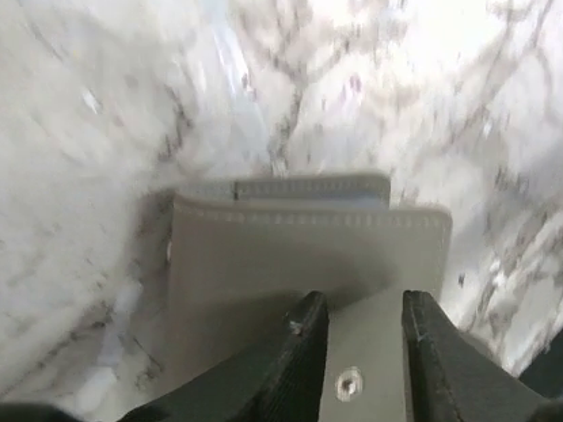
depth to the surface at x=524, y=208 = 0.26 meters
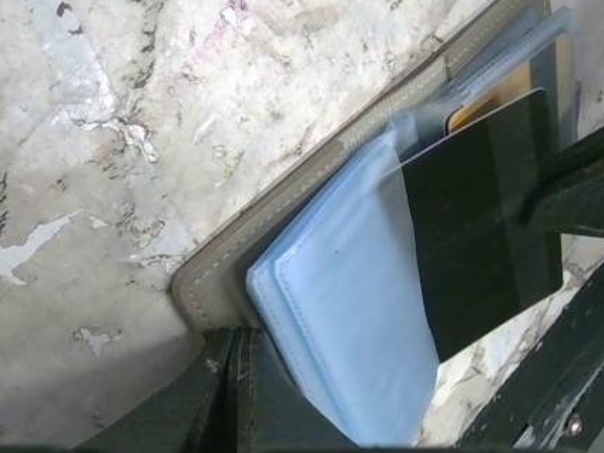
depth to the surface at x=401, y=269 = 0.18 meters
